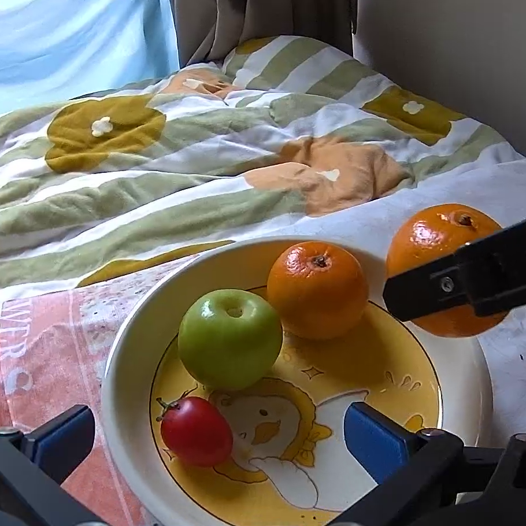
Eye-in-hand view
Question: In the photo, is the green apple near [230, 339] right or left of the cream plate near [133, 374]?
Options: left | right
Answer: right

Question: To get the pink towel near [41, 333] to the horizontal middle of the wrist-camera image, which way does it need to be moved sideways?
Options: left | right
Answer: right

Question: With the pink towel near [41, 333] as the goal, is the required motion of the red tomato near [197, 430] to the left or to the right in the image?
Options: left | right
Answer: left

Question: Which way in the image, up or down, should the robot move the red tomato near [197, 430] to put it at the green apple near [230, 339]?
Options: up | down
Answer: up

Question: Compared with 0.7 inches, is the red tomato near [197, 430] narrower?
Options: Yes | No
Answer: No

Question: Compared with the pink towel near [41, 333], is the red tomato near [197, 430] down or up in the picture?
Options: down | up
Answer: down

